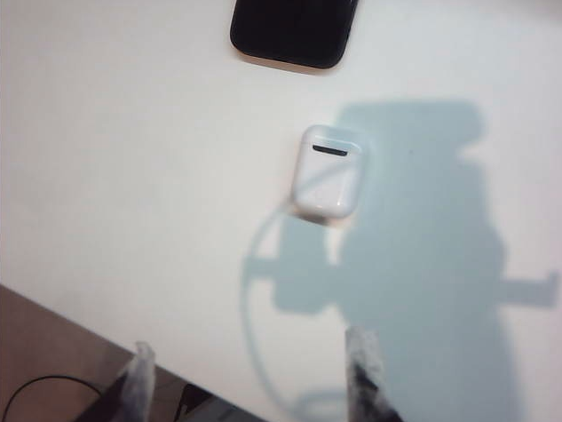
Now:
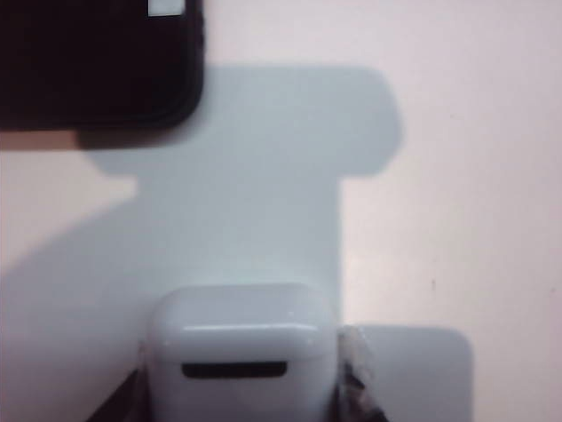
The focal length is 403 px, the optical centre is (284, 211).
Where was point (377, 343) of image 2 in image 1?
[386, 169]
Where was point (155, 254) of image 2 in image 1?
[311, 116]
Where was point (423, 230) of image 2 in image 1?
[417, 129]
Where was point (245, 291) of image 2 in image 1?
[341, 130]
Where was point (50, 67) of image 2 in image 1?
[296, 37]
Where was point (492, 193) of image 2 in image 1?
[450, 120]
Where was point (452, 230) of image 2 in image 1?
[429, 131]
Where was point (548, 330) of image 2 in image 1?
[456, 180]
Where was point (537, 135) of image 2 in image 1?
[476, 100]
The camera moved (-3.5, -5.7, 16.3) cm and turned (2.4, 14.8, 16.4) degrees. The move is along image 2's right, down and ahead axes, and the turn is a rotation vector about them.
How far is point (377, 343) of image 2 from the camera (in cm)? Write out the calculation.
Same point in image 1: (386, 169)
Lens distortion: small
Without the rotation = (386, 169) rotated by (-2.4, -14.8, -16.4) degrees = (268, 175)
Shift in y = 175 - 343 = -168 px
Pixels from centre = 175 - 211 = -36 px
Depth = (focal length * move down - pixels from centre * move ahead) / shift = (403 * (-5.7) - (-36) * 16.3) / (-168) = (-2297.1 - (-586.8)) / (-168) = -1710.3 / (-168) = 10.2 cm
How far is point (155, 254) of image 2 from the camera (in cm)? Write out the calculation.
Same point in image 1: (311, 116)
Lens distortion: small
Without the rotation = (311, 116) rotated by (-2.4, -14.8, -16.4) degrees = (181, 143)
Shift in y = 143 - 254 = -111 px
Pixels from centre = 143 - 211 = -68 px
Depth = (focal length * move down - pixels from centre * move ahead) / shift = (403 * (-5.7) - (-68) * 16.3) / (-111) = (-2297.1 - (-1108.4)) / (-111) = -1188.7 / (-111) = 10.7 cm
